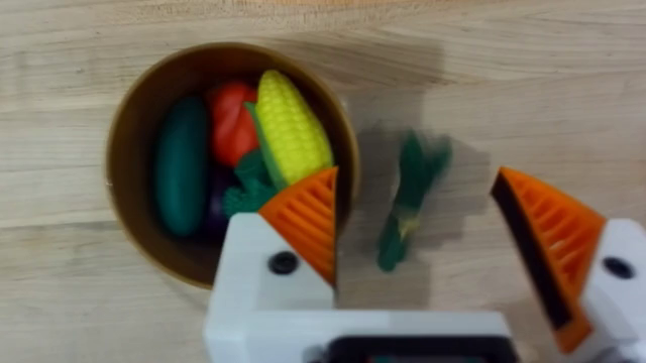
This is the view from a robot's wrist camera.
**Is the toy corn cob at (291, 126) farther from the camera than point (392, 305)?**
no

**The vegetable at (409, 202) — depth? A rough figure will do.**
The camera is 27 cm from the vegetable at (409, 202).

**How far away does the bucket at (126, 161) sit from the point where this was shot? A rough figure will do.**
Its depth is about 20 cm.

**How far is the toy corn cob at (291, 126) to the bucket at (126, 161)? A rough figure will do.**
Close to 9 cm.

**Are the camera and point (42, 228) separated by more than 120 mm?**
yes

